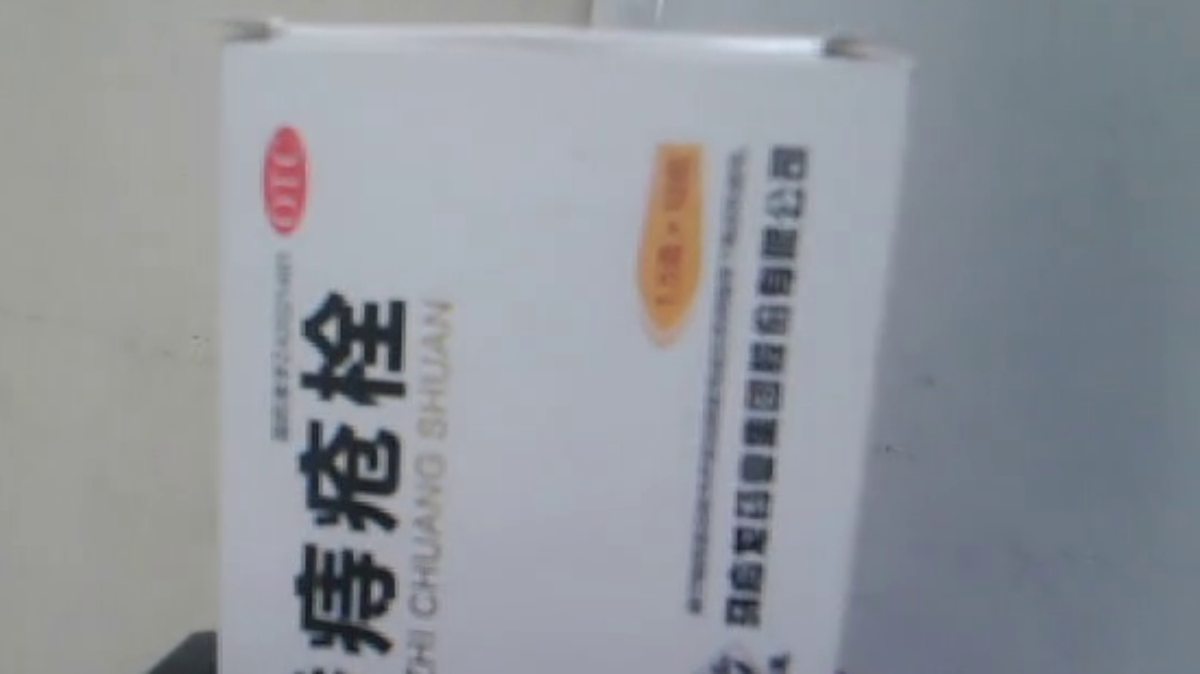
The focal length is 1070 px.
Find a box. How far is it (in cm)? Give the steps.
Pixel: (553, 299)
Edges: (224, 511), (854, 519)
Size in pixels = √((854 - 224)² + (519 - 511)²) = 630 px
Physical size ≈ 5.6 cm
Depth = focal length × physical size / size in pixels = 1070 × 5.6 / 630 = 9.5 cm
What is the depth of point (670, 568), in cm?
9.4
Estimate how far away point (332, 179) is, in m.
0.093
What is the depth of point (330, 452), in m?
0.097
